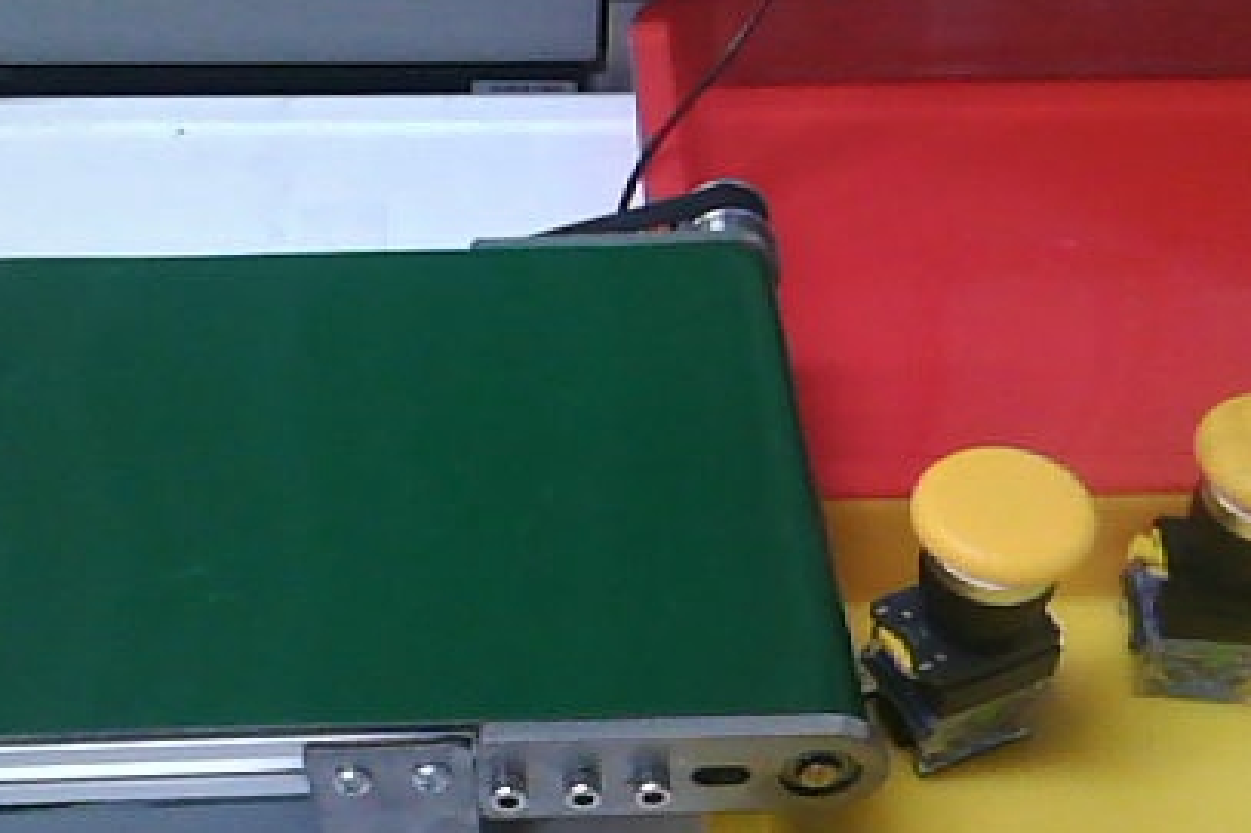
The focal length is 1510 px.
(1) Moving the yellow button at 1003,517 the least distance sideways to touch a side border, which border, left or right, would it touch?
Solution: right
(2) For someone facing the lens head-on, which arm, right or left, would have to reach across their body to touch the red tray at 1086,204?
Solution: right
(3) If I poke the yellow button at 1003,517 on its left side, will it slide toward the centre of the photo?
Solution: no
